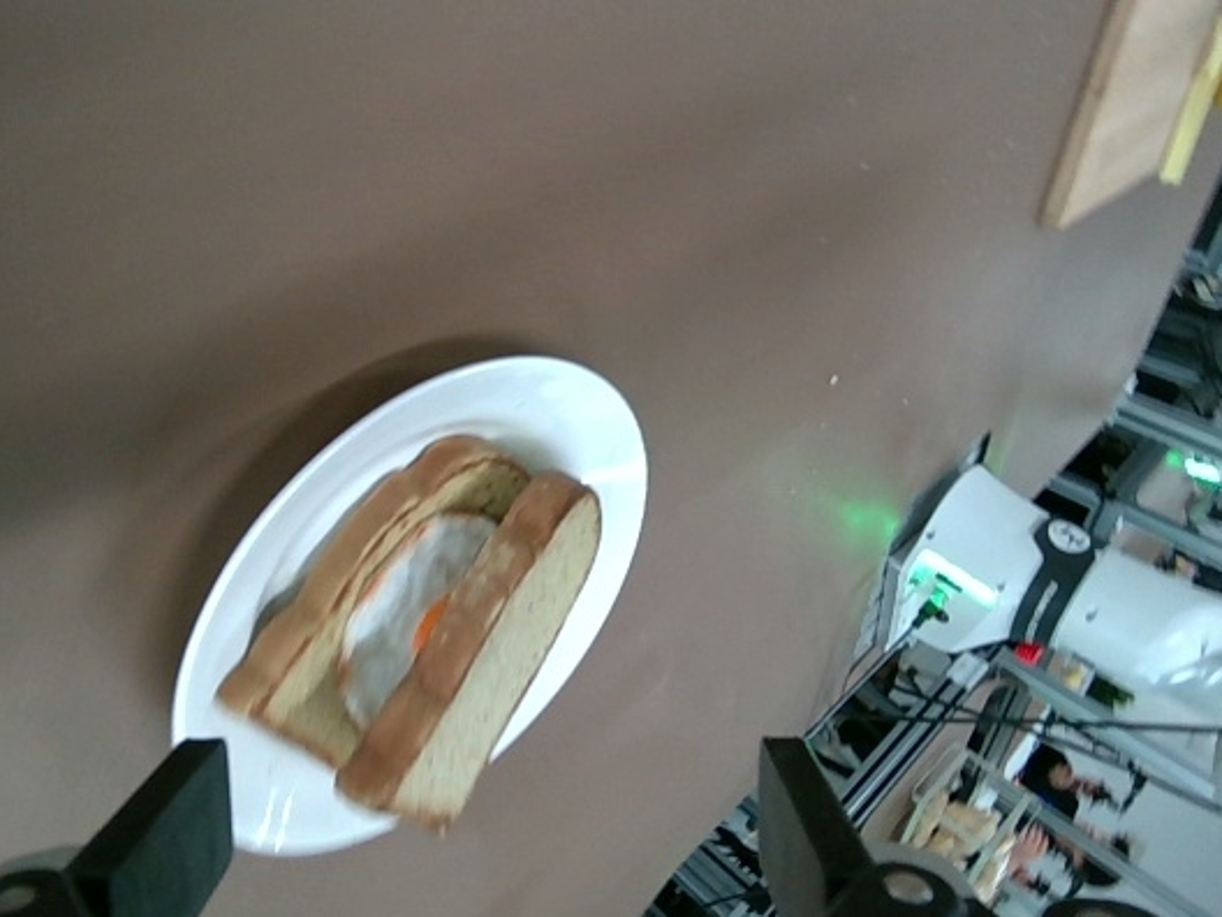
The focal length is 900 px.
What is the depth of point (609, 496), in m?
0.419
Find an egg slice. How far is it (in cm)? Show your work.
Location: (394, 617)
Endpoints: (345, 697), (458, 514)
Apparent size = sqrt((458 - 345)^2 + (697 - 514)^2) = 215 px
Physical size ≈ 8.0 cm
Depth = focal length * physical size / apparent size = 900 * 8.0 / 215 = 33.5 cm
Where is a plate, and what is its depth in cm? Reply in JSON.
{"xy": [554, 413], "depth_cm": 36.9}
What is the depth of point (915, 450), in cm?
78.7
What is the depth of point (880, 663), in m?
1.022
